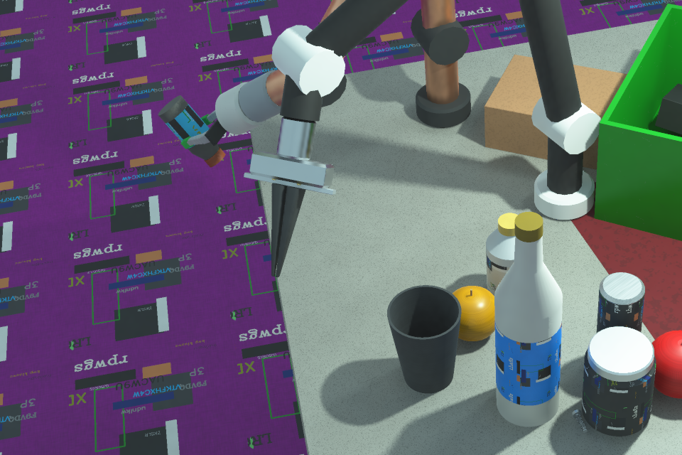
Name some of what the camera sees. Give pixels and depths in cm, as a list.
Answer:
- bottle (191, 128): 182.2 cm

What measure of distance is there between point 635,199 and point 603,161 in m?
0.071

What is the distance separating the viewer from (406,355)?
1.524 m

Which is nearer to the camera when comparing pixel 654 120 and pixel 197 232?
pixel 654 120

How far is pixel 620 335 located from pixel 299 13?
230.2 cm

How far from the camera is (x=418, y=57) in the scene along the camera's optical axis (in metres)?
3.385

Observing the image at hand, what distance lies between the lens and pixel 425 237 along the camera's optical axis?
178.1 centimetres

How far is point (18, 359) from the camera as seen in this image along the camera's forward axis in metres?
2.710

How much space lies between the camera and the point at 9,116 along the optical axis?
3.364 metres

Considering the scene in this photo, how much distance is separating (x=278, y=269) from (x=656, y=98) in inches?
27.13

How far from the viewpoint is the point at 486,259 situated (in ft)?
5.377

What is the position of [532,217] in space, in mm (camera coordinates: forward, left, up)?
(1348, -204, 10)

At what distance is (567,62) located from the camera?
1.606m

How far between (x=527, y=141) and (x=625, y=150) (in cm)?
22.5

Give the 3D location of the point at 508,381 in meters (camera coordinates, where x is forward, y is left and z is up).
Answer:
(1.479, -0.196, -0.180)

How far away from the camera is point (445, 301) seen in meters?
1.548

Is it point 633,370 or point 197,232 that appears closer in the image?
point 633,370

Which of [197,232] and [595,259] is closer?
[595,259]
